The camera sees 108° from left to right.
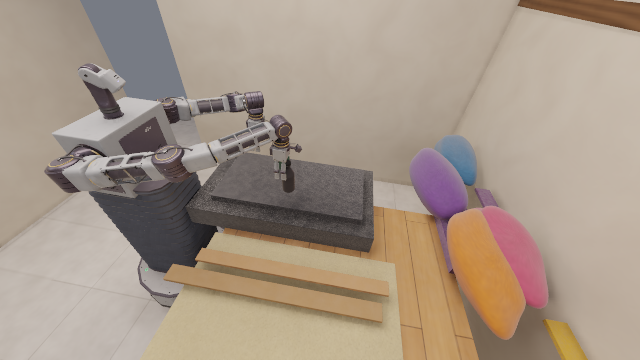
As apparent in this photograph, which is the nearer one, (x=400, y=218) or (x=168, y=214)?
(x=168, y=214)

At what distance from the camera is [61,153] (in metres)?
2.17

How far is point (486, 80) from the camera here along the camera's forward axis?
1825mm

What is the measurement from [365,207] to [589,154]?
958mm

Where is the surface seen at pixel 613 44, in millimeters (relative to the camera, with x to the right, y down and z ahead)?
(1189, -549, 955)

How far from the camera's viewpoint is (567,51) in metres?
1.16

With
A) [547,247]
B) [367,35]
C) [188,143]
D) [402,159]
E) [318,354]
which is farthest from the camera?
[188,143]

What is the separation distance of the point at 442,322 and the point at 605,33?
1.39m

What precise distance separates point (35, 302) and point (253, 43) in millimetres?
2437

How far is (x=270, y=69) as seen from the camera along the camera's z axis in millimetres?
2115

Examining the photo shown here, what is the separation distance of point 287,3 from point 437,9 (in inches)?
42.83

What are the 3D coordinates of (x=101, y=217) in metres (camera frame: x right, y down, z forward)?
(-1.976, 0.339, 2.131)

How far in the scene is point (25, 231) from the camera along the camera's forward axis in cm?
197.8

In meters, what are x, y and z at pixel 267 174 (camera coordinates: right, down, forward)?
(-0.302, -0.032, 1.354)

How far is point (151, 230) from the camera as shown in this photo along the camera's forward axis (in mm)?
1207

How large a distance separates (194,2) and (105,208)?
5.609ft

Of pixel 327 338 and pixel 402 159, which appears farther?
pixel 402 159

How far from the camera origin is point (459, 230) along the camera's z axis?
1130 mm

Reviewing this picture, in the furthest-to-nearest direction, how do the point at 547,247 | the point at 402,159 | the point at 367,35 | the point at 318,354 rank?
the point at 402,159
the point at 367,35
the point at 547,247
the point at 318,354

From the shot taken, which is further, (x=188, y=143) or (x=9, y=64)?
(x=188, y=143)

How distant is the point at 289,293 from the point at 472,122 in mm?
1925

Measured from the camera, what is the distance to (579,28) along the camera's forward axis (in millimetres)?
1114

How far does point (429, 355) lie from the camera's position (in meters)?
0.89
